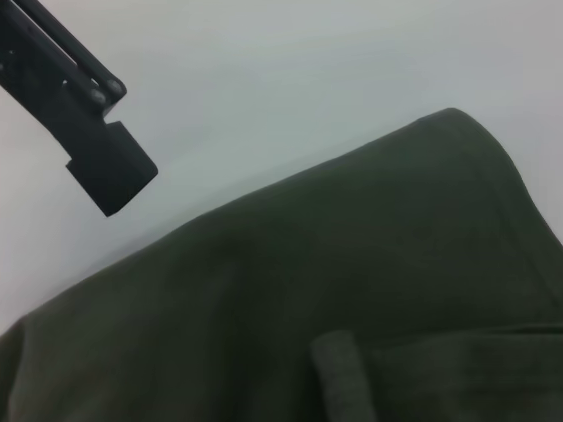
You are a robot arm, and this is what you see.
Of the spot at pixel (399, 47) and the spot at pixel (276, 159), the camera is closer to the spot at pixel (276, 159).
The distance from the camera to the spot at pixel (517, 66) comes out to 36.4 centimeters.
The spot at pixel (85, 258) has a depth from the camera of 28.0 centimeters.
